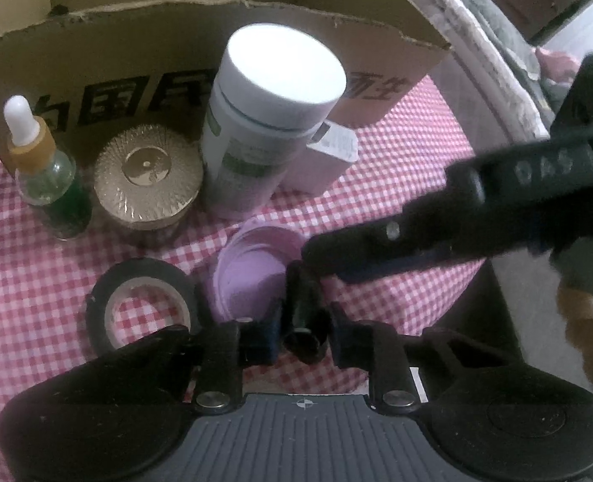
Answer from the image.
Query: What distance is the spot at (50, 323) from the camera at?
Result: The spot at (50, 323) sits 12.9 cm from the camera.
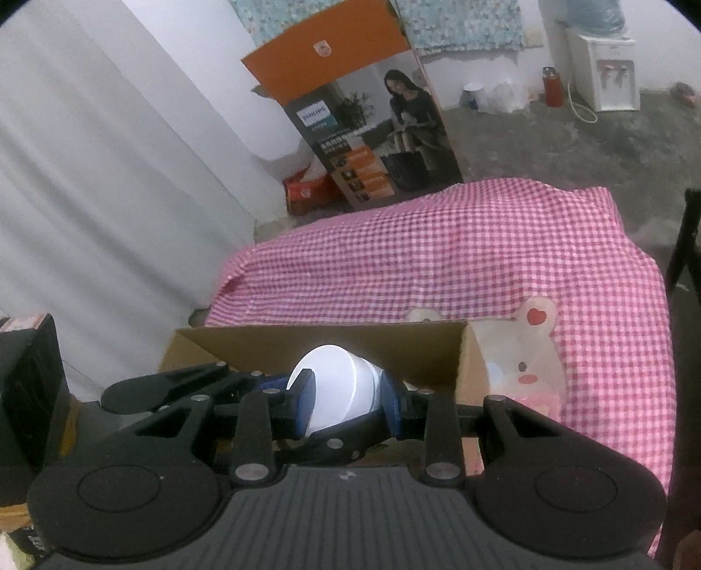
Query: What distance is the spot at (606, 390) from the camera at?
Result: The spot at (606, 390) sits 18.6 cm from the camera.
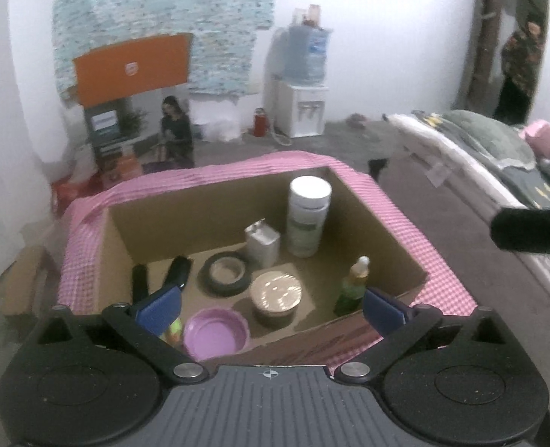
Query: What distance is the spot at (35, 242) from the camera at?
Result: The spot at (35, 242) sits 96.3 cm from the camera.
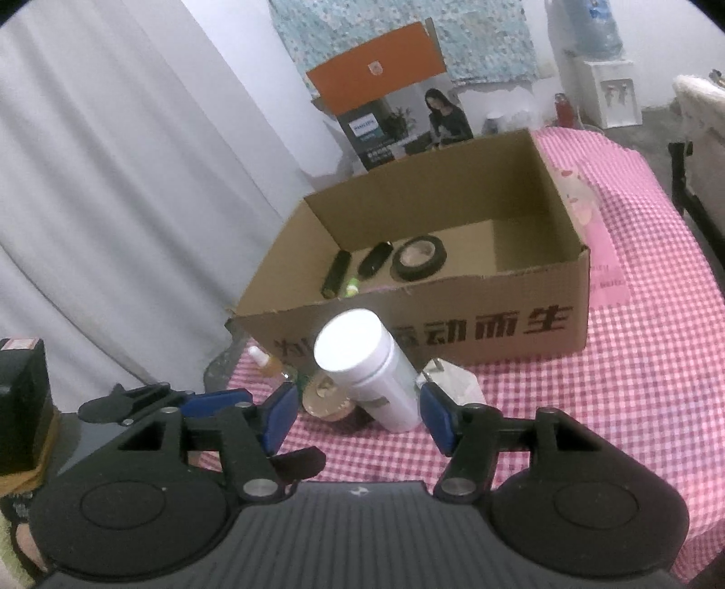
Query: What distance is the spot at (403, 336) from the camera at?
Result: The spot at (403, 336) sits 27.0 cm from the camera.
